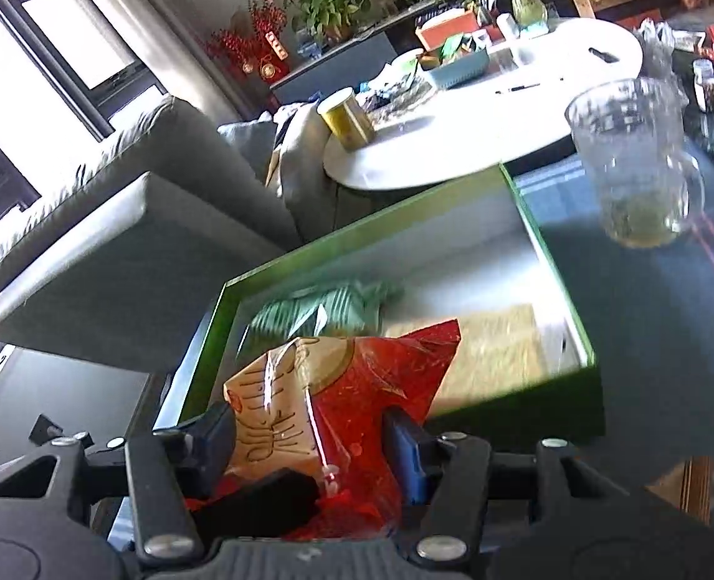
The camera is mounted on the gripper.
How far away does the box seen at (x=538, y=393) sit from the point where this was shot? Roughly is fine.
0.19 m
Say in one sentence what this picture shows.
A robotic gripper holds a shiny red and tan packet in front of an open green box with other packets inside, in a living room.
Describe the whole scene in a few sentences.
In the foreground, a black gripper holds a red and tan packet by an open green box that has a green packet and a beige item inside. A clear jug with some liquid stands to the right. Behind are a grey sofa by a window, a cluttered white table, a leafy plant and red decorations.
Need the closer of the surface at (x=202, y=35) and the pale packet seen at (x=495, y=349) to the camera.
The pale packet seen at (x=495, y=349)
Give an estimate of the distance between the surface at (x=202, y=35) and the grey sofa seen at (x=127, y=212). Roughly is fine.
2.11 m
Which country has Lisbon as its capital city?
Portugal
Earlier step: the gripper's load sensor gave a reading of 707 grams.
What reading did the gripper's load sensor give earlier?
707 grams
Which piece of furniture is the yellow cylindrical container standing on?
The white oval table
Which one's further back, the point seen at (x=675, y=337) or the grey sofa seen at (x=127, y=212)?
The grey sofa
